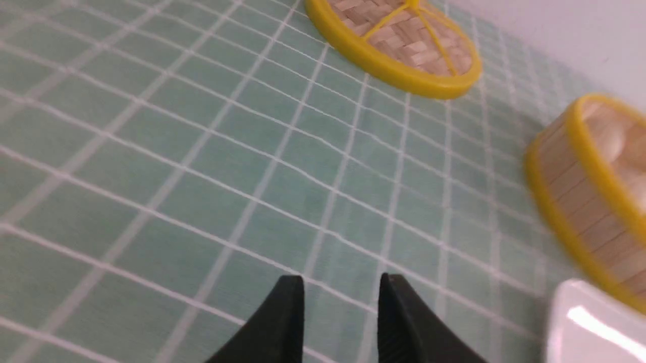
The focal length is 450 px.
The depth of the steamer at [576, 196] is 40.2 centimeters.
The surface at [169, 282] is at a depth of 22.0 centimeters.
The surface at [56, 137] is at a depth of 25.2 centimeters.
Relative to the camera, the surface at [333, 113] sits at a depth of 38.2 centimeters.
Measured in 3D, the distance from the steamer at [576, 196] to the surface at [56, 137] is 39.8 centimeters.
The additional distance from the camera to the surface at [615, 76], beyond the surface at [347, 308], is 53.3 centimeters.
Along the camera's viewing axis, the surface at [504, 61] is 64.9 centimeters out.
